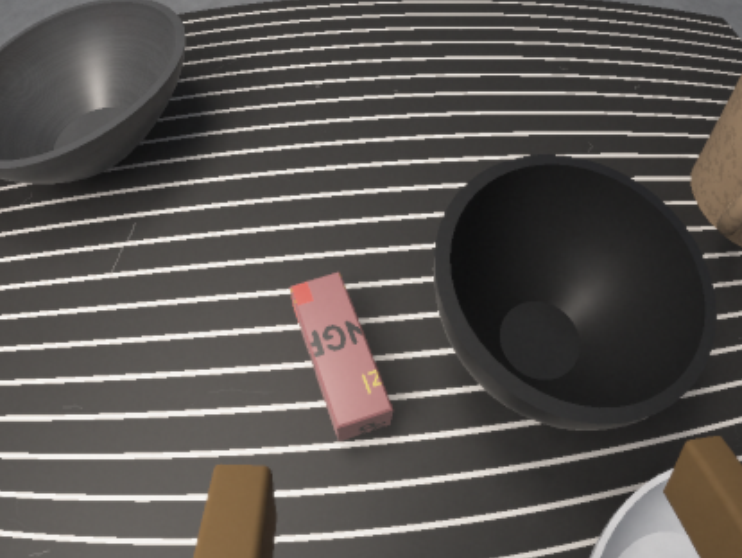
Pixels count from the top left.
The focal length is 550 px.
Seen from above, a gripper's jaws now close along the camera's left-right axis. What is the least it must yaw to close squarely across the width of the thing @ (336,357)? 22°.
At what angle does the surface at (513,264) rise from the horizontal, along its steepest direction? 51°.
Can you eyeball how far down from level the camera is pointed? 60°.
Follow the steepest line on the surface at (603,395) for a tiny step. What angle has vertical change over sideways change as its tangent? 57°.
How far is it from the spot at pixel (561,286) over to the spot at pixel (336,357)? 4.0 in.
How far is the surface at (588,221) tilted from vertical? 24°.
